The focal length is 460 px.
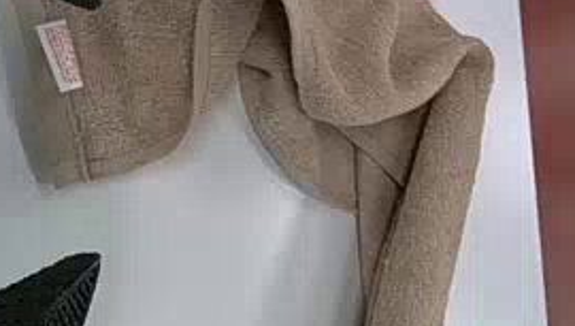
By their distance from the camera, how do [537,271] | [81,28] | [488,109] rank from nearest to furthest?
[81,28]
[488,109]
[537,271]

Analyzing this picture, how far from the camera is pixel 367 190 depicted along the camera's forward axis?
308mm

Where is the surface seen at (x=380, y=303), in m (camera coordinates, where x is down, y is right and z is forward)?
(0.089, 0.059, 0.299)

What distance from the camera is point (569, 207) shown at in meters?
2.539

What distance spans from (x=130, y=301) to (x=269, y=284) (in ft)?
0.264

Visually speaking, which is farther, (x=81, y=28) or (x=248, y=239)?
(x=248, y=239)

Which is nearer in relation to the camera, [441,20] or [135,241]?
[135,241]

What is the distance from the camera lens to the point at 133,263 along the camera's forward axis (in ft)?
0.727

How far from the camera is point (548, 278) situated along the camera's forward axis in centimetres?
245.4

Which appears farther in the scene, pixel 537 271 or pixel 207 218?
pixel 537 271

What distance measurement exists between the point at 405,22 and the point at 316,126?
95 millimetres

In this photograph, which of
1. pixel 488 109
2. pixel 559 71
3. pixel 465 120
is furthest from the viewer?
pixel 559 71

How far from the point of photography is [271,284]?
0.895 ft

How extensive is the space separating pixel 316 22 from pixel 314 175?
91 mm

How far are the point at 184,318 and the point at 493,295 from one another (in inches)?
12.21

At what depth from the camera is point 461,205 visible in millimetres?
296

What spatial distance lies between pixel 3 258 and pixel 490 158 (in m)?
0.367

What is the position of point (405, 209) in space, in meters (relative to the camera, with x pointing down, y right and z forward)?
(0.030, 0.076, 0.297)

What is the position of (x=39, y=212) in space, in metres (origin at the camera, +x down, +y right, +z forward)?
(0.020, -0.104, 0.195)

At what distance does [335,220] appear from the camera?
0.980 feet

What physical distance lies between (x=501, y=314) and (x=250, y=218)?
0.310 metres

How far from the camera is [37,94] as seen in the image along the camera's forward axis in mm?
188

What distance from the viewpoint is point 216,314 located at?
9.94 inches
